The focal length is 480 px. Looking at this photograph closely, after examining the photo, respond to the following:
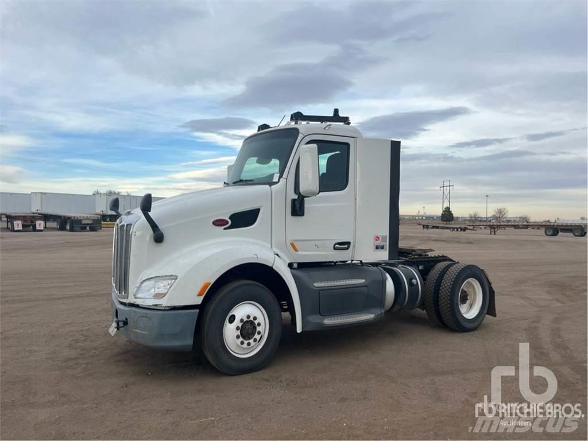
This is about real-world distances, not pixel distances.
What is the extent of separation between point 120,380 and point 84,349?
1521 millimetres

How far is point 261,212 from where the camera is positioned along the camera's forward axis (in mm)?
6121

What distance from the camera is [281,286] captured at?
21.1 ft

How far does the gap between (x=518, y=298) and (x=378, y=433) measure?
820cm

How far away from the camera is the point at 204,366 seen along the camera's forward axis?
20.1ft

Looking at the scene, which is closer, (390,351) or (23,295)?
(390,351)

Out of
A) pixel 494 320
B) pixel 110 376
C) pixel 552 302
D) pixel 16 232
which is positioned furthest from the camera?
pixel 16 232

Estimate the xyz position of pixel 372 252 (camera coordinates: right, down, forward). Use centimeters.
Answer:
(121, 49, 727)

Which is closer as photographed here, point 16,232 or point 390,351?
point 390,351

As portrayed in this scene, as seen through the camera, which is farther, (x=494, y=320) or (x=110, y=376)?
(x=494, y=320)

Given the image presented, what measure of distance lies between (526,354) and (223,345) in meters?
4.24

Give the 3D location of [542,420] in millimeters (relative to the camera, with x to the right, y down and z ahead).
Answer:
(2416, 1937, 4617)

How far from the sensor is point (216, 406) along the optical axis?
15.9ft

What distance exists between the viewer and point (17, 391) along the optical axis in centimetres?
520

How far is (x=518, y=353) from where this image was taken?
6.68 metres

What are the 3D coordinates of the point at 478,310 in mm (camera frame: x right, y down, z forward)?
(3163, 1539, 8148)

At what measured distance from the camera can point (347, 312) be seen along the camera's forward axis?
666cm

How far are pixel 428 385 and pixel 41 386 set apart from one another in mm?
4372

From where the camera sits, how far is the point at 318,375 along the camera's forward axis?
580cm

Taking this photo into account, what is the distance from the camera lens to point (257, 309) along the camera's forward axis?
230 inches

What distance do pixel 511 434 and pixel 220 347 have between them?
313 centimetres

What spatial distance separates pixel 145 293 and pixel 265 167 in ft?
7.92

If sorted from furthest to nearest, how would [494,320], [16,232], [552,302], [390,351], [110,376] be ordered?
1. [16,232]
2. [552,302]
3. [494,320]
4. [390,351]
5. [110,376]
